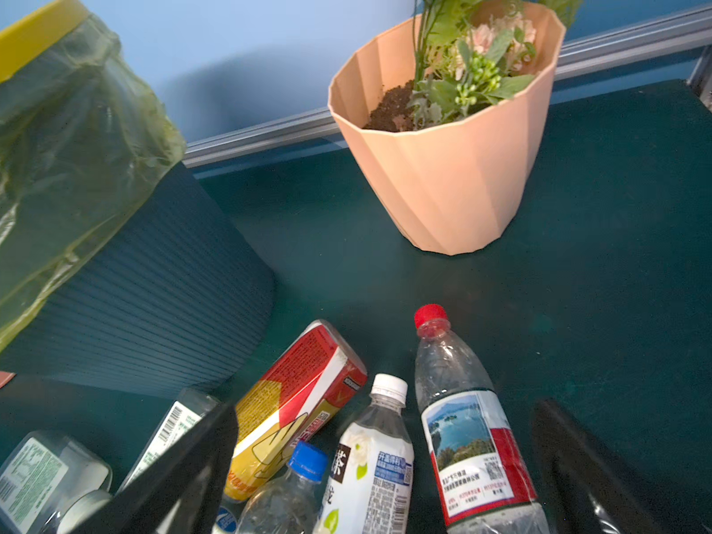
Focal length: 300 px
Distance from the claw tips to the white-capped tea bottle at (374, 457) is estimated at 147 mm.
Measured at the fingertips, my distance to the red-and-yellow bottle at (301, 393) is 182 mm.
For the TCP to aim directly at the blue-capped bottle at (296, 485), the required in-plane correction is 60 mm to the left and 176 mm down.
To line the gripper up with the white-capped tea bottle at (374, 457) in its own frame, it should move 2 mm to the right and 132 mm down.
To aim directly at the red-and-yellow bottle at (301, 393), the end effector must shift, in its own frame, down.
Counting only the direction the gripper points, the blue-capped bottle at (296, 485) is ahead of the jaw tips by 71 mm.
